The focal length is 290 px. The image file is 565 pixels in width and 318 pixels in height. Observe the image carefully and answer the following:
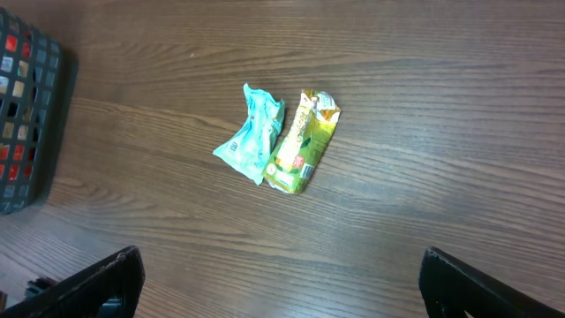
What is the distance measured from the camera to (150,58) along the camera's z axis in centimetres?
53.0

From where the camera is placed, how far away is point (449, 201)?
0.344m

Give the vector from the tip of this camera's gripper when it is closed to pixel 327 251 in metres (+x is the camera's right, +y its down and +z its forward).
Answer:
(0.065, 0.092, 0.291)

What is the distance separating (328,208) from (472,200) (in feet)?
0.564

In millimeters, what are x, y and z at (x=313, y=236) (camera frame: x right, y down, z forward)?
(47, 108, 394)

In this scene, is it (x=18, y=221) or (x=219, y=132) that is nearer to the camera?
(x=219, y=132)

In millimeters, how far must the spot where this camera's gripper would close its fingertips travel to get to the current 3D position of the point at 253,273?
351

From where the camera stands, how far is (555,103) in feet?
1.053

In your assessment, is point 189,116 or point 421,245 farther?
point 189,116

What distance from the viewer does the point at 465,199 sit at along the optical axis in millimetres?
339

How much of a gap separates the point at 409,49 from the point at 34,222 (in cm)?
76.2

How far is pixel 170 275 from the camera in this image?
463 millimetres

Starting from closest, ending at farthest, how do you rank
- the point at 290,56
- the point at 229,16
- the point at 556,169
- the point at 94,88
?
the point at 556,169, the point at 290,56, the point at 229,16, the point at 94,88

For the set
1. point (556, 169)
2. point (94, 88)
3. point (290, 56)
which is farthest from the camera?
point (94, 88)

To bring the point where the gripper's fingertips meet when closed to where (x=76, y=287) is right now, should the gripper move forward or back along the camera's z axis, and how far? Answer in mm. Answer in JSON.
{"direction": "back", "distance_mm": 29}

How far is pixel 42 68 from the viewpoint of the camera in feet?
1.720

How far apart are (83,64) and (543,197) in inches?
31.14

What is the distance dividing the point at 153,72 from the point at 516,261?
0.603 metres

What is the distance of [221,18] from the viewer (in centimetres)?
48.8

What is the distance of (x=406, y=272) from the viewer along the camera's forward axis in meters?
0.351

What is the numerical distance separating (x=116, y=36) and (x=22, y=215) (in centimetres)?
42.6

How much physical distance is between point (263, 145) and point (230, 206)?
112mm

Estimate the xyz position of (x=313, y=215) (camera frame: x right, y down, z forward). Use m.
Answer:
(0.047, 0.081, 0.397)

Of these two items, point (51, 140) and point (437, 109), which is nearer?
point (437, 109)

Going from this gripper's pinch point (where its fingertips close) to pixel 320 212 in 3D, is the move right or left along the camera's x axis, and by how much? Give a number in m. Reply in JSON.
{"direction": "right", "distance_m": 0.056}

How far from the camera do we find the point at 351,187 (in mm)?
385

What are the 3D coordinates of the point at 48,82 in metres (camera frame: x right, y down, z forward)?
(-0.440, -0.142, 0.538)
